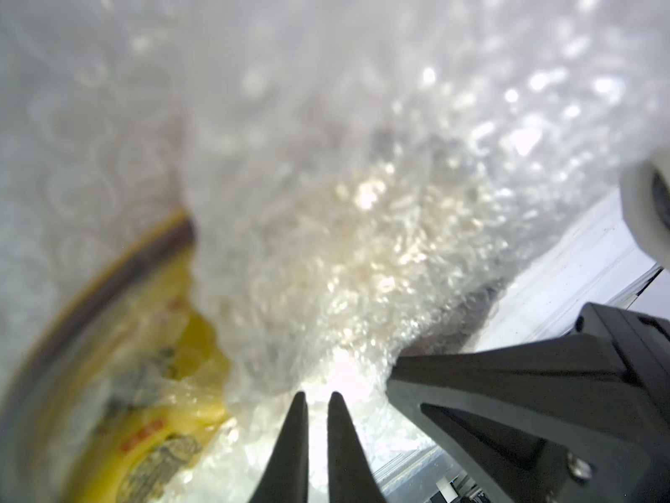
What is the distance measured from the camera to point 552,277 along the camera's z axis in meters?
0.203

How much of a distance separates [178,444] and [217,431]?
12 millimetres

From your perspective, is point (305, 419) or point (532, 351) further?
point (532, 351)

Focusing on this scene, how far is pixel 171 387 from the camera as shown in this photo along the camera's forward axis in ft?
0.260

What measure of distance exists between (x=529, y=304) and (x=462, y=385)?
0.446ft

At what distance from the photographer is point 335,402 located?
88 millimetres

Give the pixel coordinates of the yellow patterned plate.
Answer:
[135,392]

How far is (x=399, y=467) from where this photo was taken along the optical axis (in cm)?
30.0

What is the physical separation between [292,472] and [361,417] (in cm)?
9.4

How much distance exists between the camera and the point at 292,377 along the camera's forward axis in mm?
101

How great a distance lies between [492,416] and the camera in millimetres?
107

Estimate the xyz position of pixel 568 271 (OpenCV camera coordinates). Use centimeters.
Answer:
(17.2, 1.4, 21.4)

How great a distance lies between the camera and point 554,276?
20.4cm

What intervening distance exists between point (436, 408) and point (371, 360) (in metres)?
0.041

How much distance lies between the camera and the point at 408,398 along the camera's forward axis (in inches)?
5.06

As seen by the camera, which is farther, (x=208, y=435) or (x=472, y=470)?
(x=472, y=470)

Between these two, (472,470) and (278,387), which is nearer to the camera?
(278,387)

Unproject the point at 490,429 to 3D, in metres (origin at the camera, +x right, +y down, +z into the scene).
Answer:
(0.065, 0.070, 0.122)
